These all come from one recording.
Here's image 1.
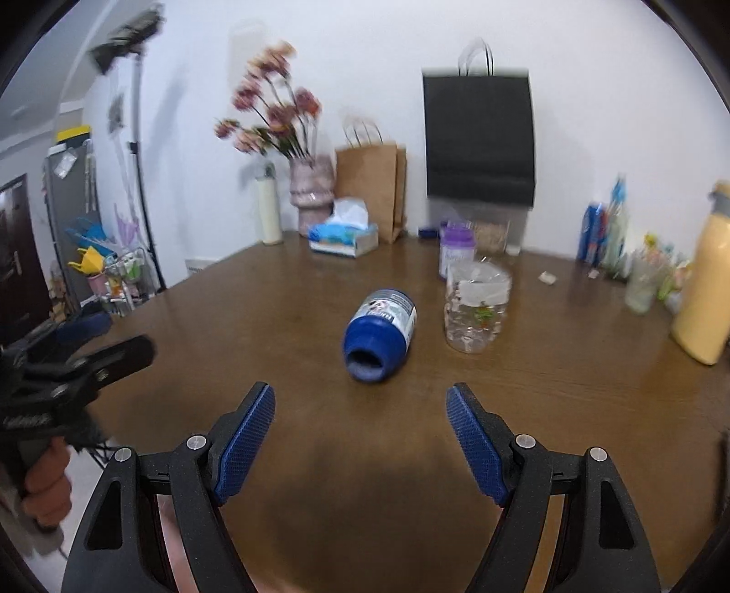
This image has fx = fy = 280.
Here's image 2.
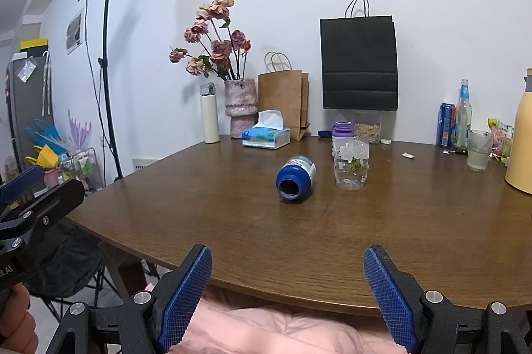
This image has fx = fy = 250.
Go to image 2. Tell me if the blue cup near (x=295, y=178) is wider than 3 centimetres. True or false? true
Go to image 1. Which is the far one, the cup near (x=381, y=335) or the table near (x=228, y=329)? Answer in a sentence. The table, it's more distant.
